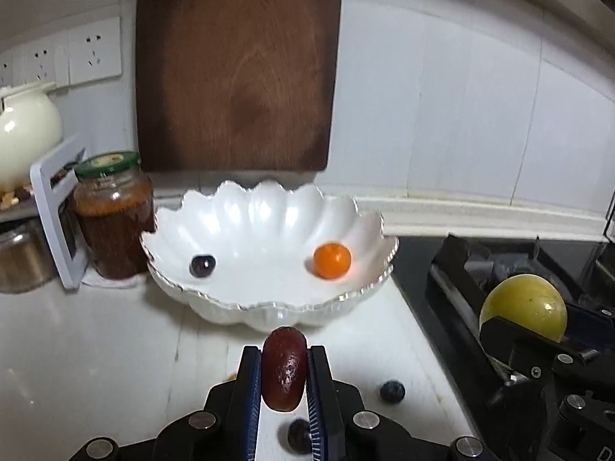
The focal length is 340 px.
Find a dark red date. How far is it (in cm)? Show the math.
Position in the image: (285, 348)
Opposite edges: (284, 327), (284, 411)
Apparent size = 411 - 327 = 84 px
Physical size: about 3.1 cm
Depth = focal length * physical size / apparent size = 340 * 3.1 / 84 = 12.5 cm
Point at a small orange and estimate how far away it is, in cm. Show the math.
Position in the image: (331, 256)
Opposite edges: (313, 260), (351, 260)
Apparent size = 351 - 313 = 38 px
Physical size: about 4.3 cm
Depth = focal length * physical size / apparent size = 340 * 4.3 / 38 = 38.5 cm
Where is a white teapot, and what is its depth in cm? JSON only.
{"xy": [15, 124], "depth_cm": 27.7}
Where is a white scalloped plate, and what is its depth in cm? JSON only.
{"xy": [263, 234], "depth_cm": 47.9}
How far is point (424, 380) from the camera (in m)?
0.288
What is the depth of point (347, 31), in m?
0.381
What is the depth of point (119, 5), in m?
0.320
